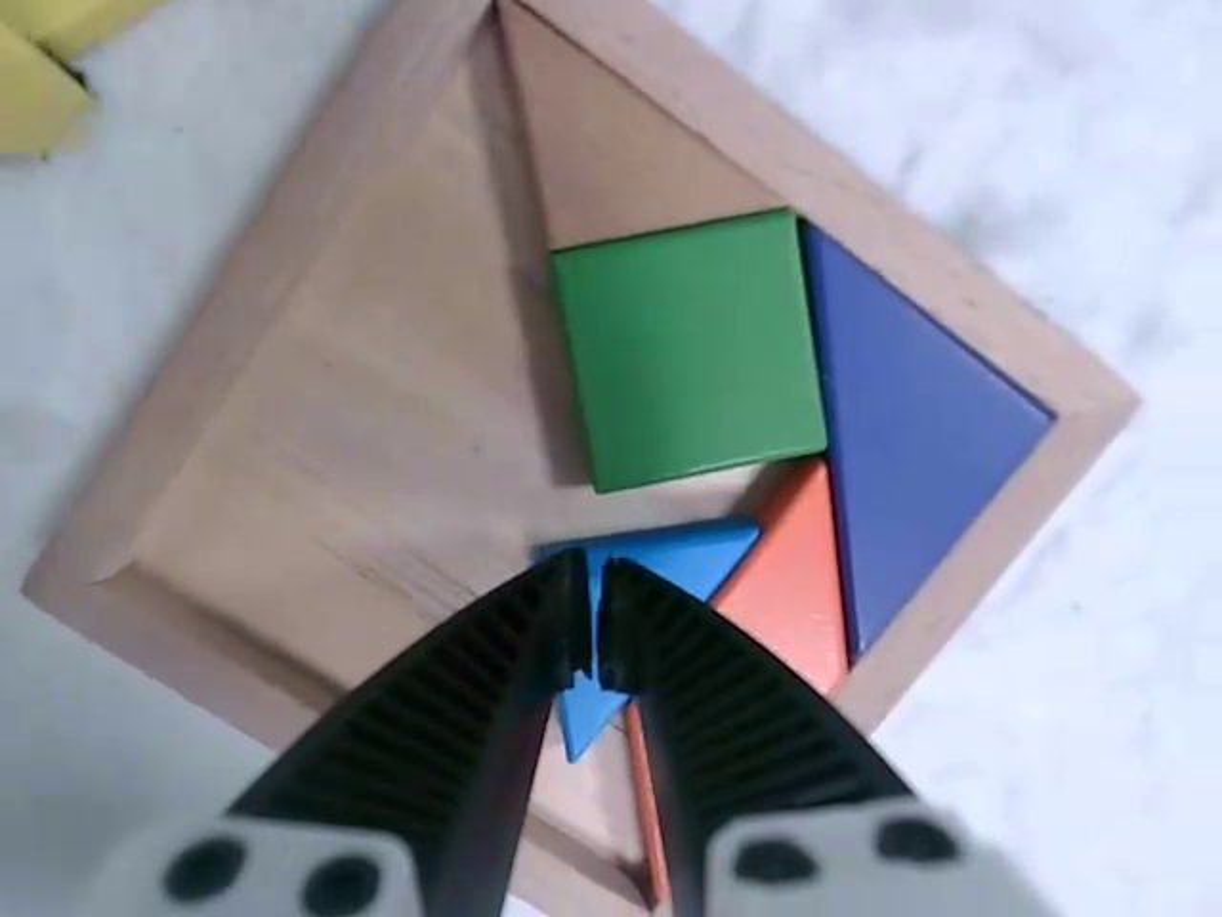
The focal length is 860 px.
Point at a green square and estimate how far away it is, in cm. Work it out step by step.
Location: (684, 319)
Edges: (672, 229), (717, 469)
Size in the image = √((717 - 672)² + (469 - 229)²) = 244 px
Physical size ≈ 3.4 cm
Depth = focal length × physical size / size in the image = 860 × 3.4 / 244 = 12.0 cm
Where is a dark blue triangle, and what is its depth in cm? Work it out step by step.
Location: (930, 428)
Edges: (828, 442), (1050, 417)
Size in the image = √((1050 - 828)² + (442 - 417)²) = 223 px
Physical size ≈ 3.3 cm
Depth = focal length × physical size / size in the image = 860 × 3.3 / 223 = 12.7 cm
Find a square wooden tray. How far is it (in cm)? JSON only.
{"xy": [350, 453], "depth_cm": 13.0}
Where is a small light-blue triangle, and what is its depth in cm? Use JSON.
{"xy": [697, 554], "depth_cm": 12.8}
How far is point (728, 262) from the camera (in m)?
0.12
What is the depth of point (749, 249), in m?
0.12
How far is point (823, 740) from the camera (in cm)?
8.9
